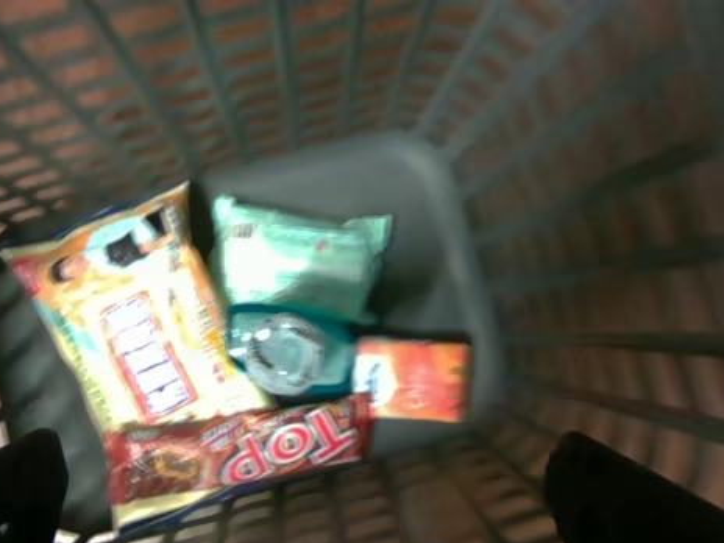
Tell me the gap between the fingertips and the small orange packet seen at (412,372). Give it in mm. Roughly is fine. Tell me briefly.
Something like 266 mm.
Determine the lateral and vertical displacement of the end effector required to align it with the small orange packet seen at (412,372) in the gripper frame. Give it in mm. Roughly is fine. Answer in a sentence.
Go 75 mm to the right and 137 mm down.
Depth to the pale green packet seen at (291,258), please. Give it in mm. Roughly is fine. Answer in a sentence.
It's roughly 355 mm from the lens.
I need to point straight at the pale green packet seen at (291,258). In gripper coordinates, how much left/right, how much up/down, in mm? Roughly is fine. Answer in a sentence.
To center the pale green packet seen at (291,258) on the tool axis, the gripper moves 8 mm to the left and 70 mm down.
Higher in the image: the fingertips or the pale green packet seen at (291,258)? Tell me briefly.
The pale green packet seen at (291,258) is higher in the image.
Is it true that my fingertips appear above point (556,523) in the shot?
Yes.
